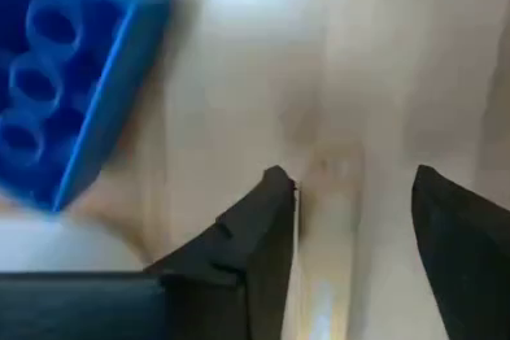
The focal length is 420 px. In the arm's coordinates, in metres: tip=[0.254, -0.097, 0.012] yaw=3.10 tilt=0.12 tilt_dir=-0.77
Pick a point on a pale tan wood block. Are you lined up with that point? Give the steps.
Pale tan wood block: at (326, 249)
Where the gripper would land: (351, 171)
Error right in the image ≈ -0.007 m
Error up in the image ≈ -0.027 m
Image right, in the arm's axes = (cos(yaw), sin(yaw)) = (cos(3.10), sin(3.10)) = (-0.999, 0.042)
Image up, in the arm's axes = (-sin(yaw), cos(yaw)) = (-0.042, -0.999)
Move = error right × image right + error up × image up = -0.007 × (-0.999, 0.042) + (-0.027) × (-0.042, -0.999) = (0.008, 0.027) m
Goal = tip + move = (0.254, -0.097) + (0.008, 0.027) = (0.262, -0.070) m
Distance to move = √(0.008² + 0.027²) = 0.028 m
Lined up (within 0.02 m)? 0.028 ≥ 0.02, so no
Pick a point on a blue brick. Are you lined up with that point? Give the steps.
Blue brick: at (49, 61)
Where the gripper would land: (351, 171)
Error right in the image ≈ -0.068 m
Error up in the image ≈ 0.034 m
Image right, in the arm's axes = (cos(yaw), sin(yaw)) = (cos(3.10), sin(3.10)) = (-0.999, 0.042)
Image up, in the arm's axes = (-sin(yaw), cos(yaw)) = (-0.042, -0.999)
Move = error right × image right + error up × image up = -0.068 × (-0.999, 0.042) + 0.034 × (-0.042, -0.999) = (0.067, -0.037) m
Goal = tip + move = (0.254, -0.097) + (0.067, -0.037) = (0.321, -0.134) m
Distance to move = √(0.067² + (-0.037)²) = 0.077 m
Lined up (within 0.02 m)? 0.077 ≥ 0.02, so no
